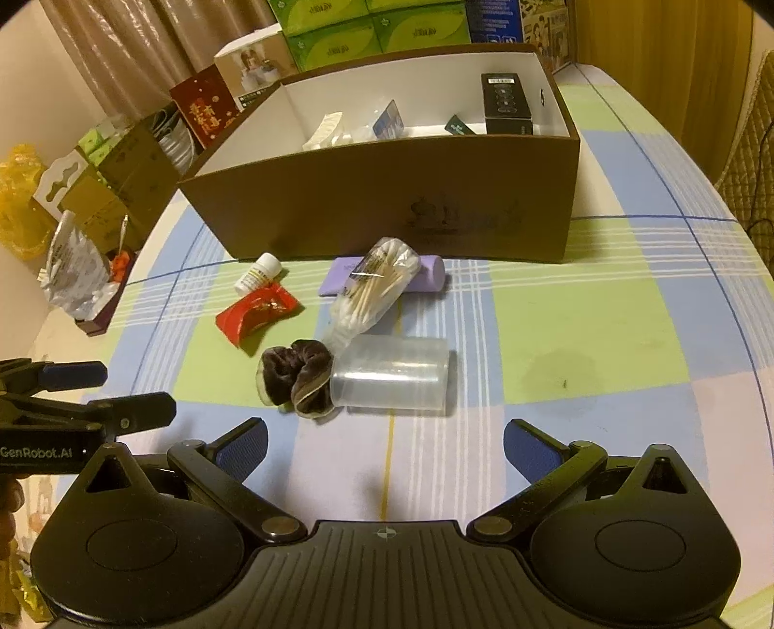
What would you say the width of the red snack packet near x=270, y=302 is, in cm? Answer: About 3.1 centimeters, judging by the image.
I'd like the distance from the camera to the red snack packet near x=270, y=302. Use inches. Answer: It's roughly 12.0 inches from the lens.
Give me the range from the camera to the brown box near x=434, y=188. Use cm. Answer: Its depth is about 24.1 centimeters.
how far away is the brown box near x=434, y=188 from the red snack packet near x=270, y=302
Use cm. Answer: Just about 16.8 centimeters.
